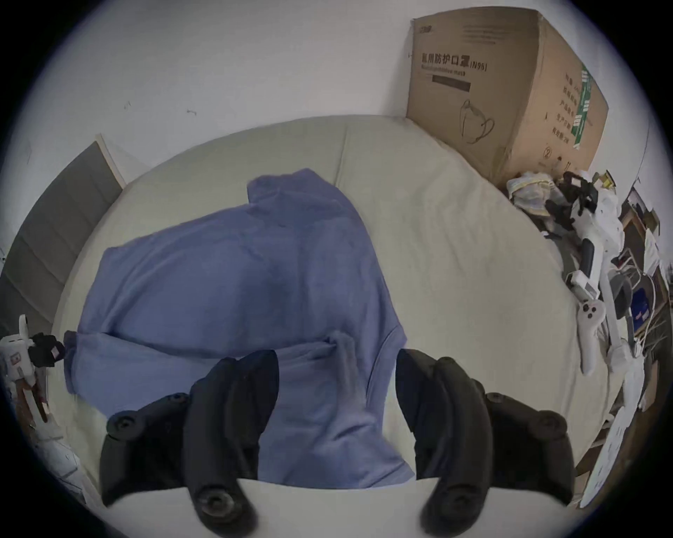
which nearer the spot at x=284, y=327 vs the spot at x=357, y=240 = The spot at x=284, y=327
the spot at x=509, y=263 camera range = 22 centimetres
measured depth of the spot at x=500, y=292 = 20 centimetres
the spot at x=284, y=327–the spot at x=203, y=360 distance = 11 centimetres
